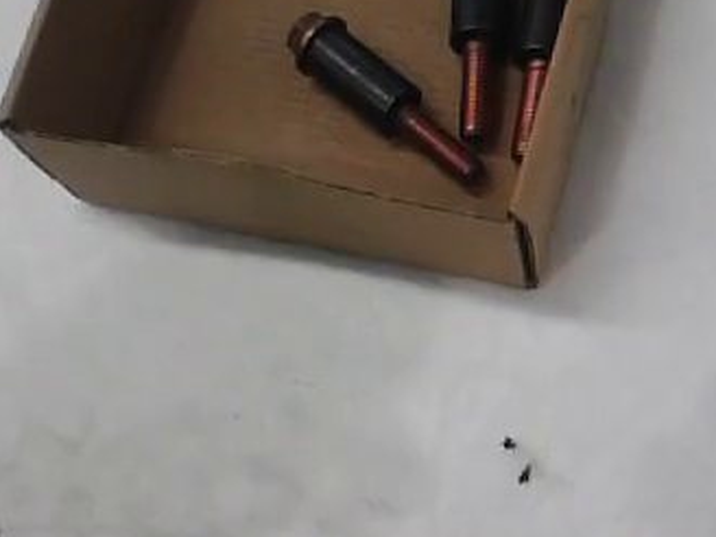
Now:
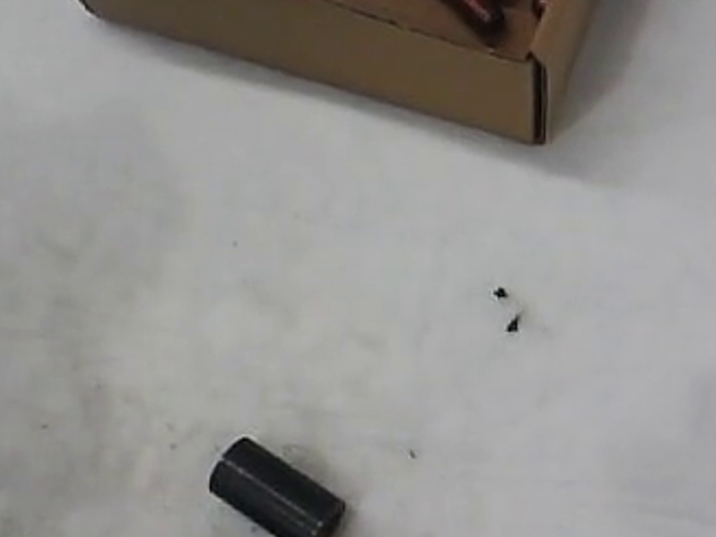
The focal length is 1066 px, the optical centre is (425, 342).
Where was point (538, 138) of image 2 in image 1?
[530, 283]
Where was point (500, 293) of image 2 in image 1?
[508, 444]
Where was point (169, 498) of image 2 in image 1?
out of view
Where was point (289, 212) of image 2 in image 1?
[288, 380]
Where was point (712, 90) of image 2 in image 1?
[700, 219]
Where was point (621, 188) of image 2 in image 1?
[619, 326]
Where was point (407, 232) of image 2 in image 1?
[408, 390]
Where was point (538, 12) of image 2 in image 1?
[517, 159]
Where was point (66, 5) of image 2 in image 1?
[55, 194]
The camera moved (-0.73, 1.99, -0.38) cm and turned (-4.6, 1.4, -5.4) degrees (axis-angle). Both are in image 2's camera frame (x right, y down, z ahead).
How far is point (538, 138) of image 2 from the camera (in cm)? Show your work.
In image 1: (530, 283)
Lens distortion: small
Without the rotation = (530, 283) rotated by (4.6, -1.4, 5.4) degrees = (514, 206)
Shift in y = 206 − 138 = 68 px
Pixels from centre = 206 − 342 = -136 px
Depth = (focal length × move down − pixels from centre × move ahead) ÷ shift = (1066 × 1.99 − (-136) × (-0.38)) ÷ 68 = (2121.34 − 51.68) ÷ 68 = 2069.66 ÷ 68 = 30.4 cm
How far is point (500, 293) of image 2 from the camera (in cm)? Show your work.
In image 1: (508, 444)
Lens distortion: small
Without the rotation = (508, 444) rotated by (4.6, -1.4, 5.4) degrees = (476, 364)
Shift in y = 364 − 293 = 71 px
Pixels from centre = 364 − 342 = 22 px
Depth = (focal length × move down − pixels from centre × move ahead) ÷ shift = (1066 × 1.99 − 22 × (-0.38)) ÷ 71 = (2121.34 − (-8.36)) ÷ 71 = 2129.7 ÷ 71 = 30.0 cm
